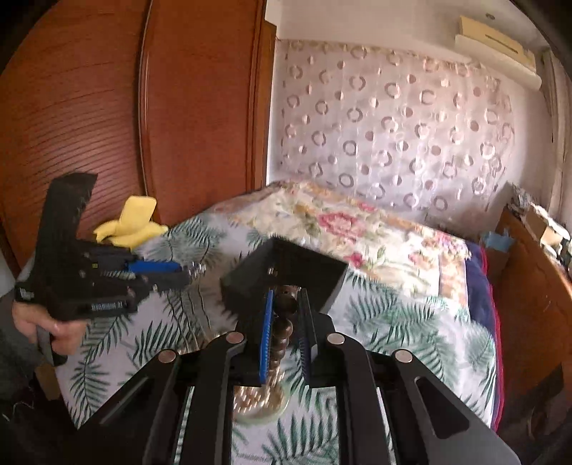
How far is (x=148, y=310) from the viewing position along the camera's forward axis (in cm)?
27.0

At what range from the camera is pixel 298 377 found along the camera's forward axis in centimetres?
21.4

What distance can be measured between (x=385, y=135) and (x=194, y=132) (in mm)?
1543

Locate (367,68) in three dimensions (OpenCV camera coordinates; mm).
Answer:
(721, -1511, 1387)

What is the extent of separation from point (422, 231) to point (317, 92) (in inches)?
61.57

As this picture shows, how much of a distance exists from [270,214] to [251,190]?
0.392 meters

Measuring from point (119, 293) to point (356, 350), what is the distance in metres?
0.164

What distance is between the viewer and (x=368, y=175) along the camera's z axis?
1.876 m

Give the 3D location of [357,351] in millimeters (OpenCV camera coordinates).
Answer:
(26, 40, 70)

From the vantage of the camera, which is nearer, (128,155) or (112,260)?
(112,260)

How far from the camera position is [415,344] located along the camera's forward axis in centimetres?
24.1

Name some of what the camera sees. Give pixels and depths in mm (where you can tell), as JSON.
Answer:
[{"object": "wooden wardrobe", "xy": [143, 107], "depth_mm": 624}, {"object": "yellow cloth", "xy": [132, 225], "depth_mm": 577}, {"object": "dish", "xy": [261, 404], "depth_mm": 182}, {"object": "dark beaded bracelet", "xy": [282, 329]}]

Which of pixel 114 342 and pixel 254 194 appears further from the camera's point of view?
pixel 254 194

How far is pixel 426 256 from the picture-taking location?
0.918 m

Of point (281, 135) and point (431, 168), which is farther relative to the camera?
point (281, 135)

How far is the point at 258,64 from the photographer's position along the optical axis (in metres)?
1.010

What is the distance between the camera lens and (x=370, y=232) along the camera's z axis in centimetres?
107.4

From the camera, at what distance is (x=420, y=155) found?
5.016ft
